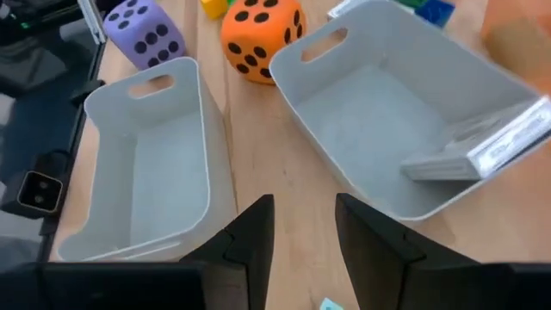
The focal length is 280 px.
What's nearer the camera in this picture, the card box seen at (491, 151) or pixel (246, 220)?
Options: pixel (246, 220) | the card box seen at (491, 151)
pixel (246, 220)
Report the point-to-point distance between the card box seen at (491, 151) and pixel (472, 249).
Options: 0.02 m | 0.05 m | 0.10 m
0.10 m
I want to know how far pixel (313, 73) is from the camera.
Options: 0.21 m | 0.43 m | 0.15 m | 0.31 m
0.31 m
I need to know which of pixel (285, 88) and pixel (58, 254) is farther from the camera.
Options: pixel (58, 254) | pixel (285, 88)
pixel (285, 88)
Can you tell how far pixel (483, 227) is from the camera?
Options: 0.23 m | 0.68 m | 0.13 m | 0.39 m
0.23 m
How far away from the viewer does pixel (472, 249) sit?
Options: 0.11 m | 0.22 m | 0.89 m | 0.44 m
0.22 m
